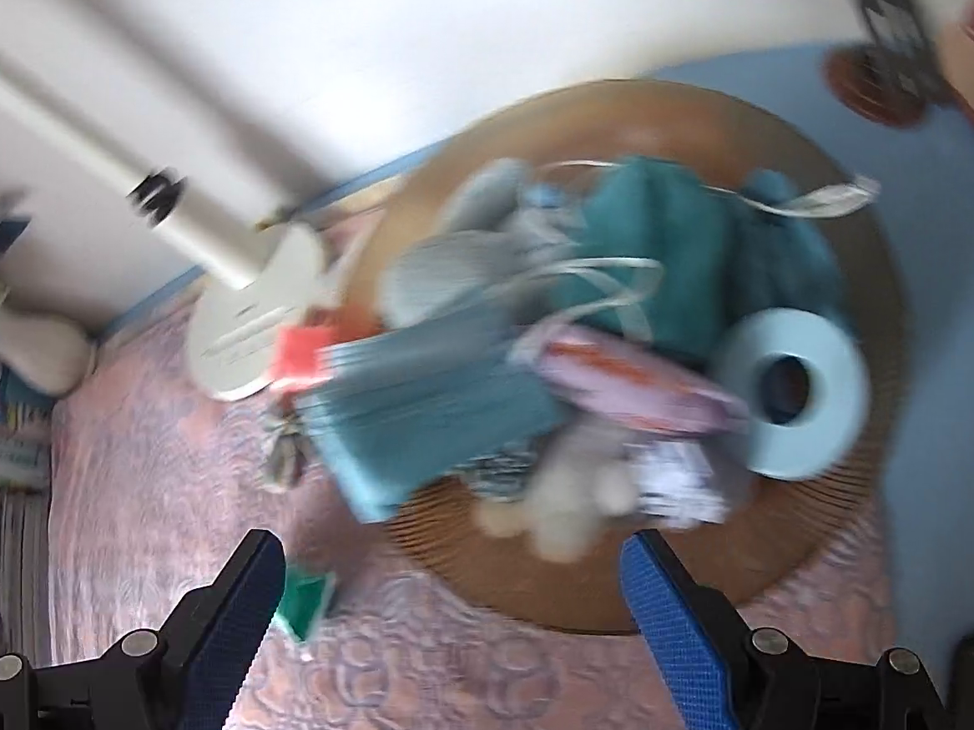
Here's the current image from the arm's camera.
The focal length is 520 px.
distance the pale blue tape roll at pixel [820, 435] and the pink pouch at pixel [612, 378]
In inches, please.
3.6
